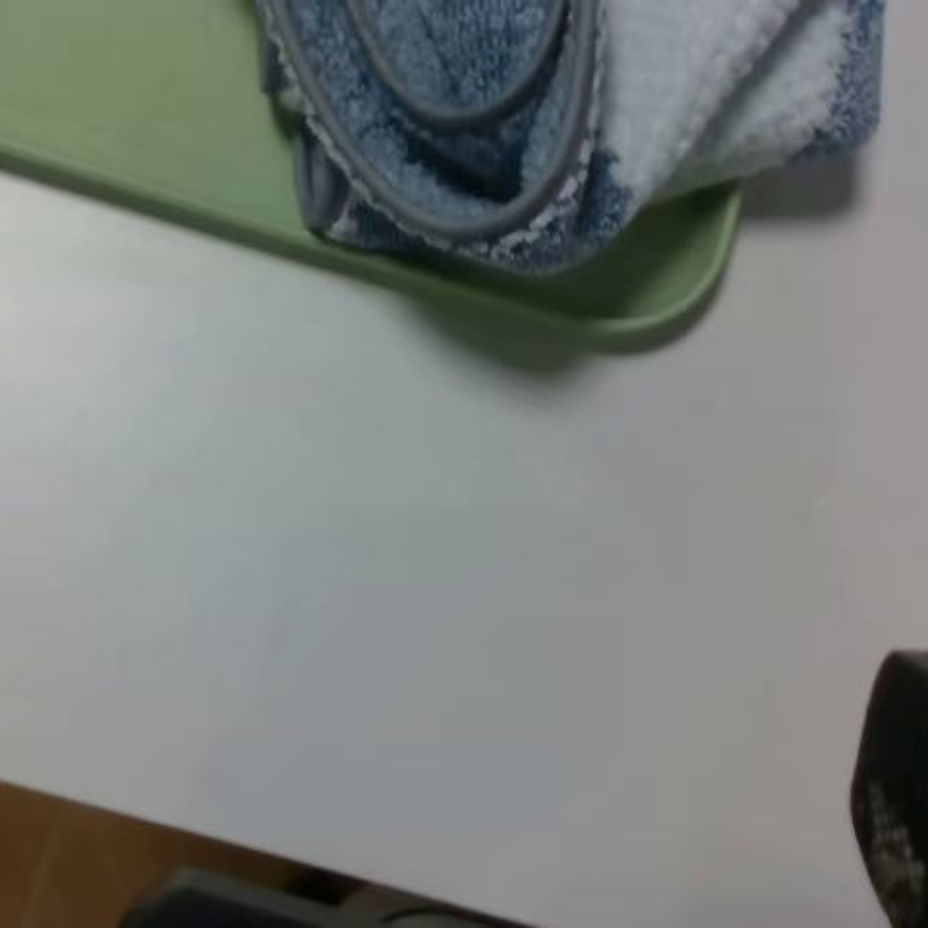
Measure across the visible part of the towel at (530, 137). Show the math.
Real size ≈ 15.7 cm
Edges: (294, 137), (869, 137)
Apparent size = 869 - 294 = 575 px
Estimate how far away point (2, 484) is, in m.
0.330
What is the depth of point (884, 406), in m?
0.352
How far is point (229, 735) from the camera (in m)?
0.323
